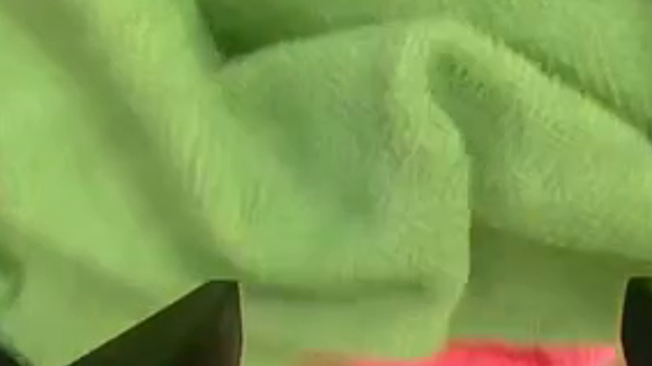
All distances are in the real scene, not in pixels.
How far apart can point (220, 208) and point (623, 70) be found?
0.082 m

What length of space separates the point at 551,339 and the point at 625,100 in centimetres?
6.3

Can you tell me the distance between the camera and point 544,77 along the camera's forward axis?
13.1 cm

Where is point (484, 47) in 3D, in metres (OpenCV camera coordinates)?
(0.028, -0.024, 0.129)

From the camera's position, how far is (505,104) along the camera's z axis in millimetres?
131

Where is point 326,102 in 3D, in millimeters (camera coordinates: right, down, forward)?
(0, -15, 139)

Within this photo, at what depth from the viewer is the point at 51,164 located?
166mm

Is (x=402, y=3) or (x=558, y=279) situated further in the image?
(x=558, y=279)

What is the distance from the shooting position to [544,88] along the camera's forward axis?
13.0 cm

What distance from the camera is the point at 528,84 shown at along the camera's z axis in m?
0.130

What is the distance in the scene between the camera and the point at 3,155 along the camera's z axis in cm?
16.5

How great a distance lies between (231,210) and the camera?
153 mm

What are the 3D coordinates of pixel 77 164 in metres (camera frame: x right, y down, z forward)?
(-0.054, -0.004, 0.166)

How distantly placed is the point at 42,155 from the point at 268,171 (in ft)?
0.171

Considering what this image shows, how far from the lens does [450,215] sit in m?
0.139

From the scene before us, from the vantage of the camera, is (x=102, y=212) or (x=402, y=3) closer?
(x=402, y=3)

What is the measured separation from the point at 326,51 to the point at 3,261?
0.404ft

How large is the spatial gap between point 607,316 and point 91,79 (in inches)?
4.71

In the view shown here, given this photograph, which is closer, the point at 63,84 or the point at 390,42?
the point at 390,42

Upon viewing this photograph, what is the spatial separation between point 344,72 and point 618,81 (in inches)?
1.97

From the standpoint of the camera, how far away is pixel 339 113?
13.8cm
